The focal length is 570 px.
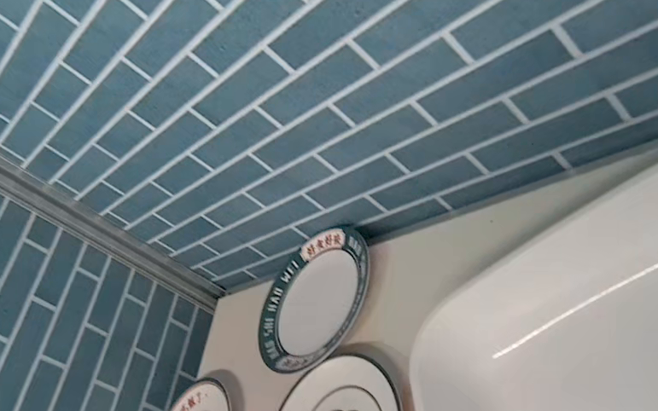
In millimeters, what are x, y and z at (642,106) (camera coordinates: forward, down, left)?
(499, -71, -240)

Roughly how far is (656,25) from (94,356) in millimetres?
717

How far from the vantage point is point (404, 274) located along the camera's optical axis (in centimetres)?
62.2

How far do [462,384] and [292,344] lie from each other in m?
0.266

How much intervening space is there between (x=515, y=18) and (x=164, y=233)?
544 mm

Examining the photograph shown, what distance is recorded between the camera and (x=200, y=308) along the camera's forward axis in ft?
2.980

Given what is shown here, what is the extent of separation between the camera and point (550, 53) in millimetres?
473

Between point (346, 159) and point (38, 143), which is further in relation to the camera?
point (38, 143)

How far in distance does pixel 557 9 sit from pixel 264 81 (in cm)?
24.2

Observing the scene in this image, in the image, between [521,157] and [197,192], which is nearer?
[521,157]

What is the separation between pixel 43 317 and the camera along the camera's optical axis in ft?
2.398

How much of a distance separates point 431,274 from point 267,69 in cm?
24.8

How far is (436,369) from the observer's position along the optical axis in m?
0.458

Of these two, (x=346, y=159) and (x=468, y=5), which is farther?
(x=346, y=159)

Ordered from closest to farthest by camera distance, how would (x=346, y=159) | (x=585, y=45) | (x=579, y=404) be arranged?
1. (x=579, y=404)
2. (x=585, y=45)
3. (x=346, y=159)

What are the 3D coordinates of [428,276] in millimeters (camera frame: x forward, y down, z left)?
(596, 69, -95)

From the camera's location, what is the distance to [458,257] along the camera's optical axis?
1.912ft

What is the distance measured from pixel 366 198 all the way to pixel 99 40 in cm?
32.2

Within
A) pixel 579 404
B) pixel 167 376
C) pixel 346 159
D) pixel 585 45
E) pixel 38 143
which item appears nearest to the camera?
pixel 579 404

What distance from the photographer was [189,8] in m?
0.489

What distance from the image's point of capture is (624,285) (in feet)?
1.439

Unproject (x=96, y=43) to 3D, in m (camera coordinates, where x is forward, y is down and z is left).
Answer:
(0.537, -0.145, 0.226)

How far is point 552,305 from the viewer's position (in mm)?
455
